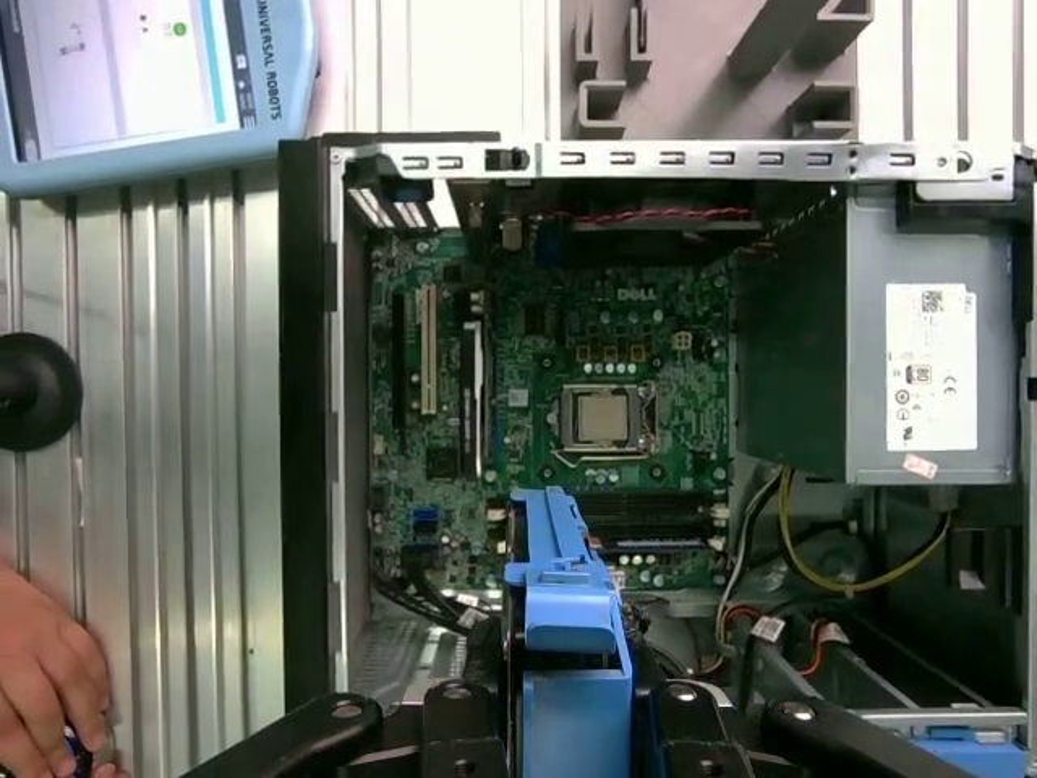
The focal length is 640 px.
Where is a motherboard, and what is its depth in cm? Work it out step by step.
Pixel: (524, 371)
Edge pixels: (373, 412), (728, 412)
Apparent size = 728 − 373 = 355 px
Real size ≈ 24.2 cm
Distance = focal length × real size / apparent size = 640 × 24.2 / 355 = 43.6 cm
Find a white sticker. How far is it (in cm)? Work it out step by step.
Pixel: (930, 316)
Edge pixels: (932, 284), (932, 449)
Apparent size = 449 − 284 = 165 px
Real size ≈ 7.7 cm
Distance = focal length × real size / apparent size = 640 × 7.7 / 165 = 29.9 cm
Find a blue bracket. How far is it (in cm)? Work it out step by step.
Pixel: (577, 712)
Edge pixels: (526, 637), (623, 629)
Apparent size = √((623 − 526)² + (637 − 629)²) = 97 px
Real size ≈ 2.0 cm
Distance = focal length × real size / apparent size = 640 × 2.0 / 97 = 13.2 cm
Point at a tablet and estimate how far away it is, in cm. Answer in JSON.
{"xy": [123, 89], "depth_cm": 42.0}
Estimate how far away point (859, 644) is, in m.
0.391
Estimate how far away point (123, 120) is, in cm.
41.9
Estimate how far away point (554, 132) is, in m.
0.447
